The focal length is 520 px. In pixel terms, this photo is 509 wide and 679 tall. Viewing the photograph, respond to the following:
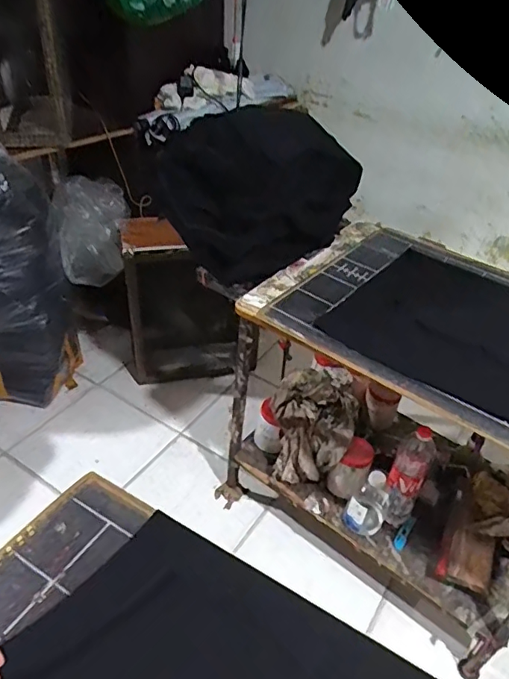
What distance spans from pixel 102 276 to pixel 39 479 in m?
0.79

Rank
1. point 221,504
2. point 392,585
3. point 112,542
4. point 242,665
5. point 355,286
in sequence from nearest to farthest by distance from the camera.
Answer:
point 242,665 → point 112,542 → point 355,286 → point 392,585 → point 221,504

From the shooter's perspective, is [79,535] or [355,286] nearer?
[79,535]

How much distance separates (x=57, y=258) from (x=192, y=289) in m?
0.47

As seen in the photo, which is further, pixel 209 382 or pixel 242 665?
pixel 209 382

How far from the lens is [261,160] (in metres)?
1.07

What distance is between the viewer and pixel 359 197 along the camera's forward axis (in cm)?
252.1

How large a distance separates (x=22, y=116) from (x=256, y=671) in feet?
6.37

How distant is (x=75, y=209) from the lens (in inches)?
80.51

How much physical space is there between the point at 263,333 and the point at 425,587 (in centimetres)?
111.7

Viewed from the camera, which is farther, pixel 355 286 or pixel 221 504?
pixel 221 504

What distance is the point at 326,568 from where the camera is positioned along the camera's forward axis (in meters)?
1.46

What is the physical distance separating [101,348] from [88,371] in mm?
178

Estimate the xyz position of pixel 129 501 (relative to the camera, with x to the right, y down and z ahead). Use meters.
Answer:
(-0.183, 0.237, 0.769)

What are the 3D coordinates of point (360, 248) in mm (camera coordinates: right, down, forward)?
(276, -236, 1362)

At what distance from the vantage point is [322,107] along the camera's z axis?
236.1cm

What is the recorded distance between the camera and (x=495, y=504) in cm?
131.9

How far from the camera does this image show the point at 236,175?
1.11 metres

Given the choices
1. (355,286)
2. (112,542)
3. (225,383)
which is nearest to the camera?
(112,542)

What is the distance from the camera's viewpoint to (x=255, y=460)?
1543 mm

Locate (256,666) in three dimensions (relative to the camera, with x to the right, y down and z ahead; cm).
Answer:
(0.2, 36.2, 58.0)

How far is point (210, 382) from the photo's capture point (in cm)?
203.3

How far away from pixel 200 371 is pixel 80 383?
1.497ft
